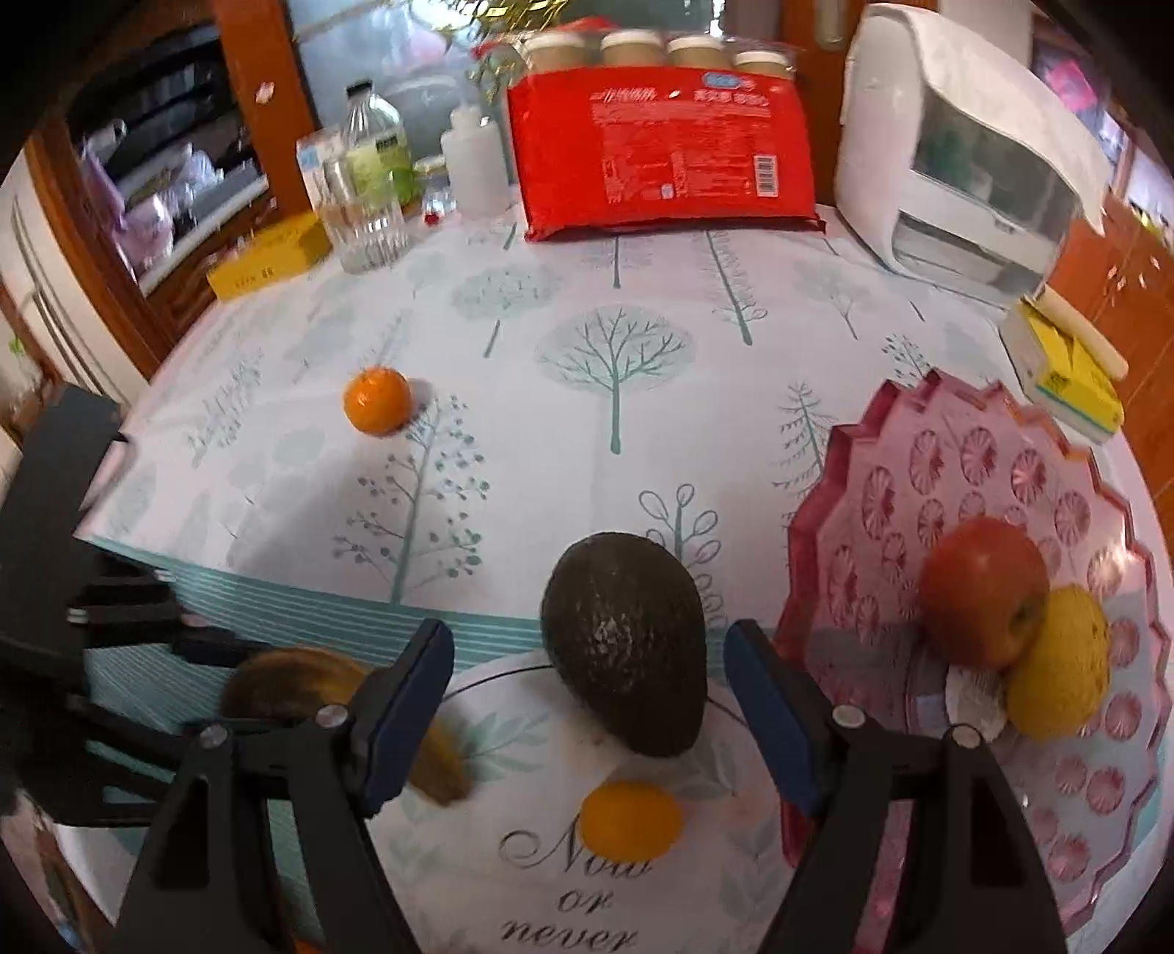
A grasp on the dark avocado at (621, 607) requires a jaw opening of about 5.2 cm.
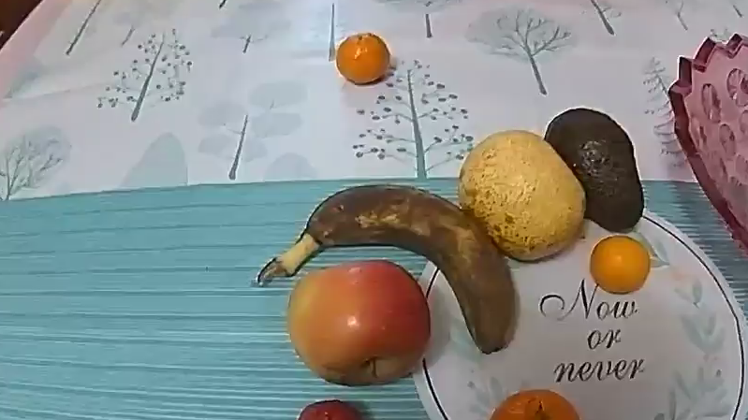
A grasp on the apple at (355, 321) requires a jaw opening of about 6.7 cm.
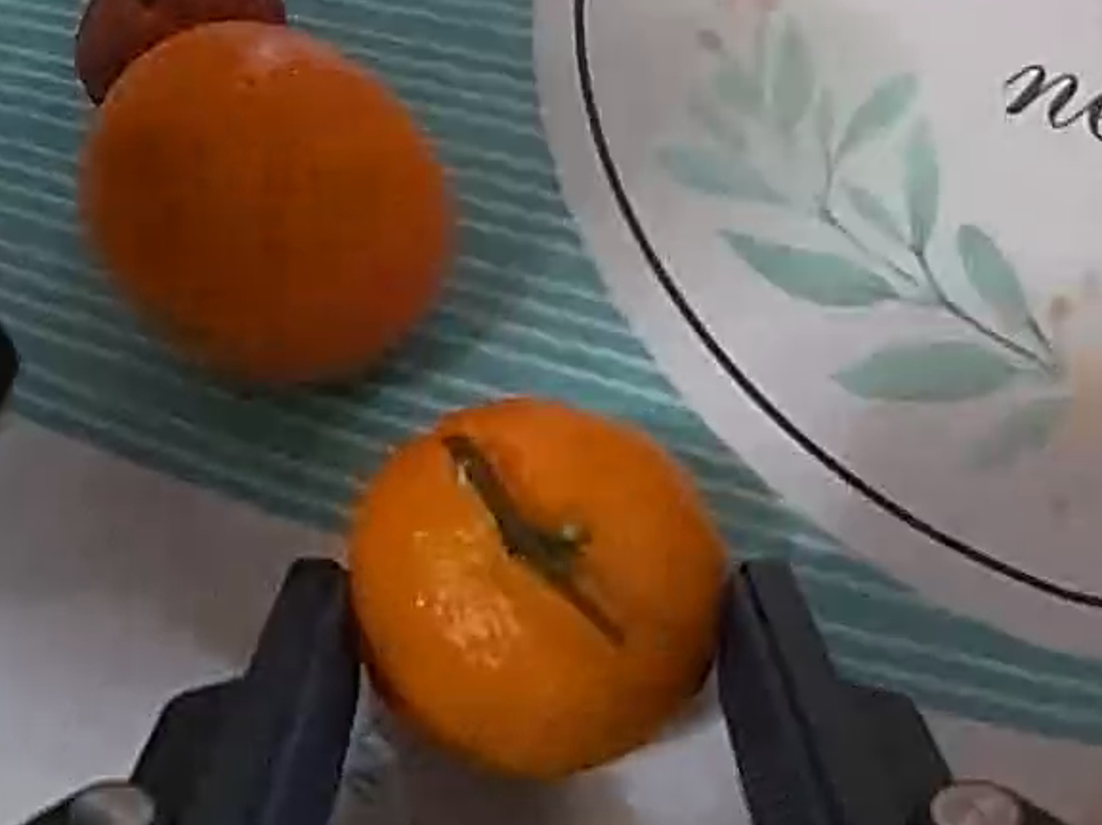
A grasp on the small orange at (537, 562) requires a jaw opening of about 3.6 cm.
